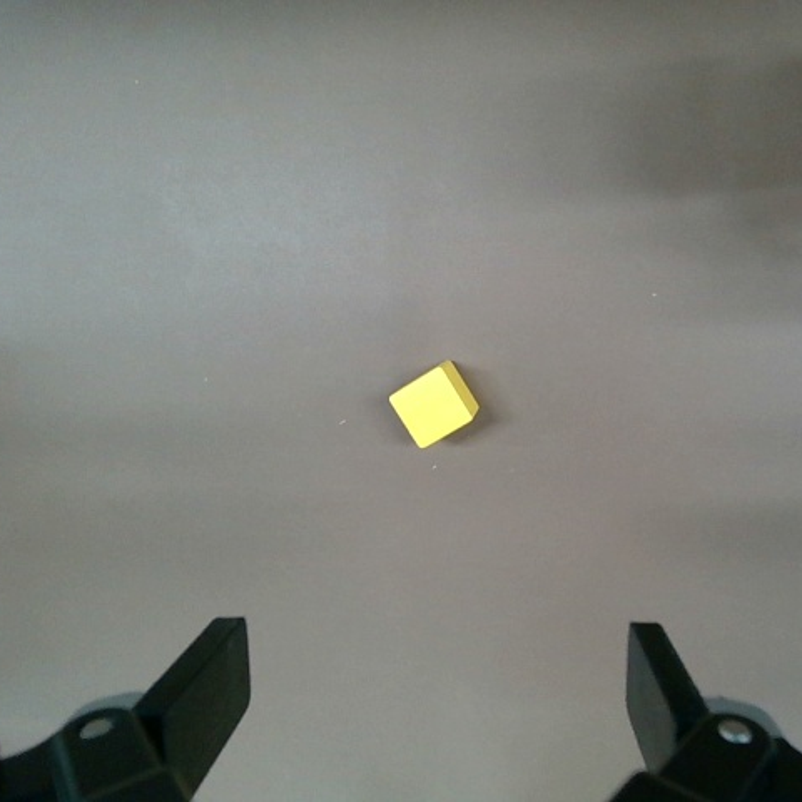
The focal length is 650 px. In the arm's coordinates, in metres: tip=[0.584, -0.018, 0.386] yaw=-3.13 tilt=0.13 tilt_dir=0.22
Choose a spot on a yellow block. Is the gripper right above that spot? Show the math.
Yellow block: pixel (433, 405)
Where the gripper would land: (529, 409)
Offset right in the picture ≈ -0.072 m
Offset up in the picture ≈ 0.010 m
Picture right, in the arm's axes = (cos(yaw), sin(yaw)) = (cos(-3.13), sin(-3.13)) = (-1.000, -0.012)
Picture up, in the arm's axes = (-sin(yaw), cos(yaw)) = (0.012, -1.000)
Move = offset right · picture right + offset up · picture up = -0.072 · (-1.000, -0.012) + 0.010 · (0.012, -1.000) = (0.072, -0.009) m
Target = tip + move = (0.584, -0.018) + (0.072, -0.009) = (0.656, -0.027) m
Length of the move = √(0.072² + (-0.009)²) = 0.073 m
Lined up (within 0.02 m)? 0.073 ≥ 0.02, so no
